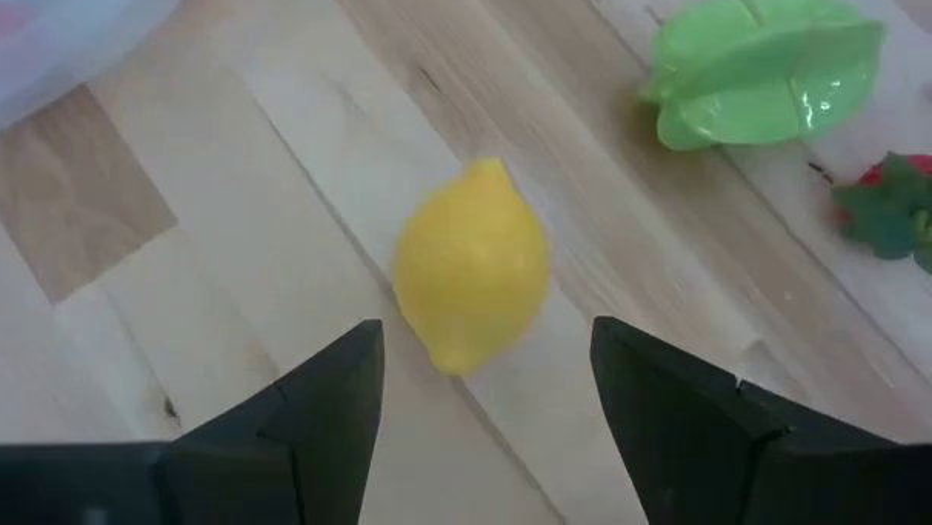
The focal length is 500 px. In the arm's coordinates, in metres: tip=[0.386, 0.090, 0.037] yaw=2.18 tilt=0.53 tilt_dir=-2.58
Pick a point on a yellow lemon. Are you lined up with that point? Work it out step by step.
Yellow lemon: at (471, 264)
Where the gripper would land: (481, 335)
Gap right in the picture ~ -0.003 m
Gap up in the picture ~ 0.018 m
Picture right, in the arm's axes = (cos(yaw), sin(yaw)) = (cos(2.18), sin(2.18)) = (-0.572, 0.820)
Picture up, in the arm's axes = (-sin(yaw), cos(yaw)) = (-0.820, -0.572)
Move = gap right * picture right + gap up * picture up = -0.003 * (-0.572, 0.820) + 0.018 * (-0.820, -0.572) = (-0.013, -0.013) m
Goal = tip + move = (0.386, 0.090) + (-0.013, -0.013) = (0.373, 0.077) m
Distance to move = sqrt((-0.013)**2 + (-0.013)**2) = 0.018 m
Lined up (within 0.02 m)? 0.018 < 0.02, so yes
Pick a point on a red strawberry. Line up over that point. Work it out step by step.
Red strawberry: at (888, 202)
Where the gripper would land: (481, 335)
Gap right in the picture ~ 0.127 m
Gap up in the picture ~ 0.041 m
Picture right, in the arm's axes = (cos(yaw), sin(yaw)) = (cos(2.18), sin(2.18)) = (-0.572, 0.820)
Picture up, in the arm's axes = (-sin(yaw), cos(yaw)) = (-0.820, -0.572)
Move = gap right * picture right + gap up * picture up = 0.127 * (-0.572, 0.820) + 0.041 * (-0.820, -0.572) = (-0.106, 0.081) m
Goal = tip + move = (0.386, 0.090) + (-0.106, 0.081) = (0.280, 0.171) m
Distance to move = sqrt((-0.106)**2 + 0.081**2) = 0.133 m
Lined up before moving (within 0.02 m)? 0.133 >= 0.02, so no
